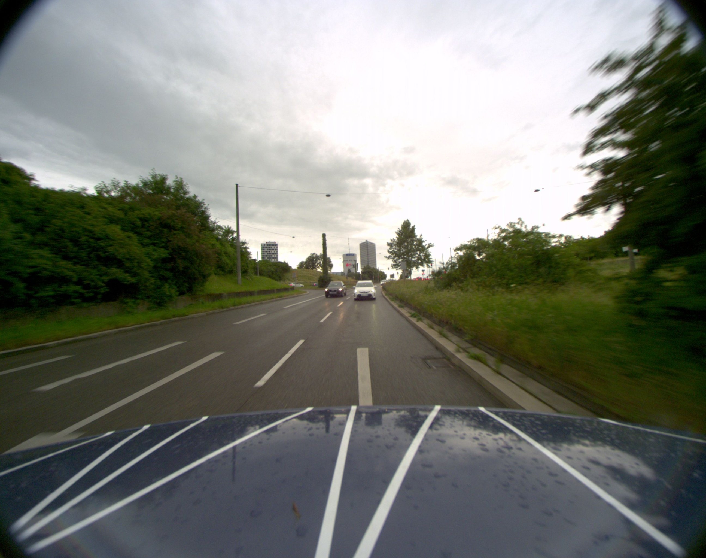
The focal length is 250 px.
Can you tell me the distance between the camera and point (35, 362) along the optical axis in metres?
5.78

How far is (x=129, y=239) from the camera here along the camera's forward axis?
10372 millimetres

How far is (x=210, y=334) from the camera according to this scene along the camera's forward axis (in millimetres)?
8418

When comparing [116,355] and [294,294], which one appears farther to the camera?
[294,294]

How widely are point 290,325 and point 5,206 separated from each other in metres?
11.1

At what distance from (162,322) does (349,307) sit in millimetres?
9251

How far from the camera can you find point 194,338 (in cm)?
788

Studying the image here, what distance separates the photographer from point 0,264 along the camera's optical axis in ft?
22.5

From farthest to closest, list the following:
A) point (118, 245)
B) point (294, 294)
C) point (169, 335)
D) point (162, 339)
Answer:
point (294, 294) > point (118, 245) > point (169, 335) > point (162, 339)

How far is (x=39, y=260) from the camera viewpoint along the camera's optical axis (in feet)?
22.8

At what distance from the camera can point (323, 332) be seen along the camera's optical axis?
8240 millimetres

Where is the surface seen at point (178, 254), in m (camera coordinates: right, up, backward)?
(-9.05, 1.42, -12.77)

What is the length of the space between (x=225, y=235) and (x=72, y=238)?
22.9m

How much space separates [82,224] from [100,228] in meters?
0.73

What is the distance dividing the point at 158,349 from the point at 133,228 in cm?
904

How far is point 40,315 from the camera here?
808cm

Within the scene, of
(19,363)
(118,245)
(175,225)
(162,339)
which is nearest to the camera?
(19,363)

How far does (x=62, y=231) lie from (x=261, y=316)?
25.3 ft

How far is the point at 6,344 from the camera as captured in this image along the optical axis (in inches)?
239

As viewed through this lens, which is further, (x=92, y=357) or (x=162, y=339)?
(x=162, y=339)

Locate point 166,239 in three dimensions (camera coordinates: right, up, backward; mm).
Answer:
(-9662, 2175, -12727)

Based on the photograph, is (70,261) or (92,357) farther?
(70,261)

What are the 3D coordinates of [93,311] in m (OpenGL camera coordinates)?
(-10.15, -1.15, -9.64)
